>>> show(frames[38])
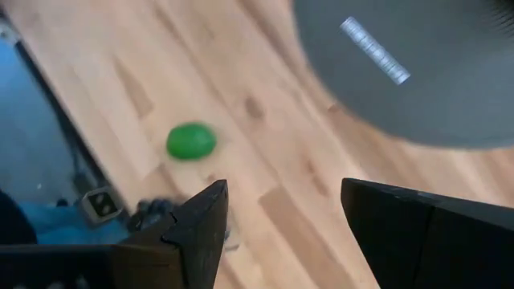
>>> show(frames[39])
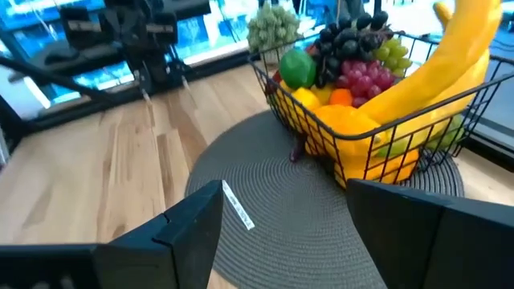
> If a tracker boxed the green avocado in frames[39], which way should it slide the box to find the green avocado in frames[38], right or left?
left
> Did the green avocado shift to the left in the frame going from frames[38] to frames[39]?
no
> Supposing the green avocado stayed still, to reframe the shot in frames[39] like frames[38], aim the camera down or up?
up
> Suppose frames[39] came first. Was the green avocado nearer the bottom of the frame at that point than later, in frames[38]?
no
